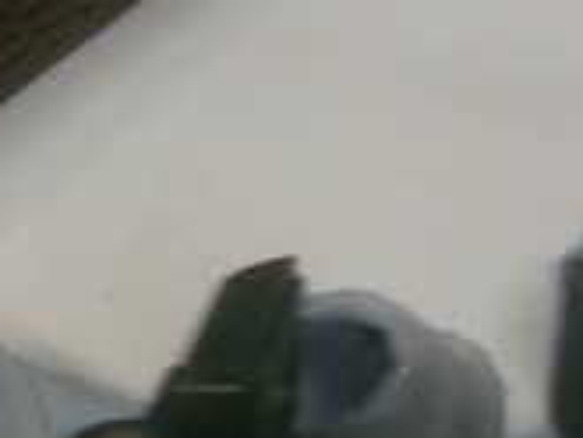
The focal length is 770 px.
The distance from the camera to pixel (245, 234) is 29.4 centimetres.
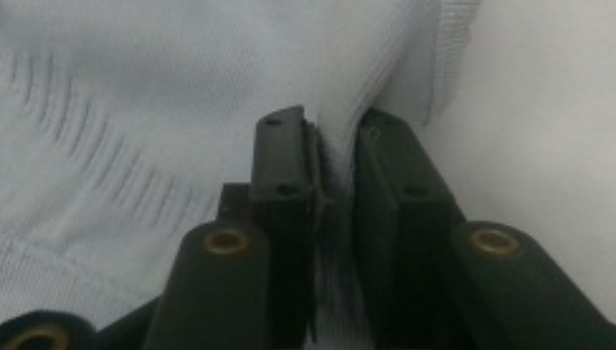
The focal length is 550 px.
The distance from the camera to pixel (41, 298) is 13.7 centimetres.
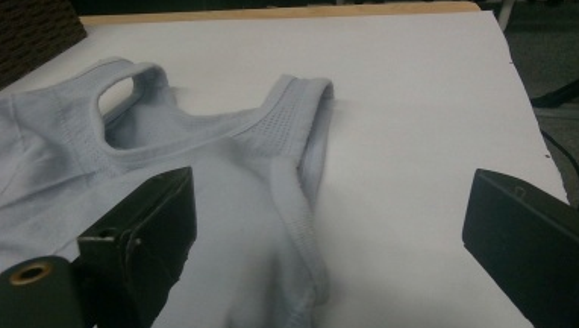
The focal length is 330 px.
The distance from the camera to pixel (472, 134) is 23.6 centimetres.
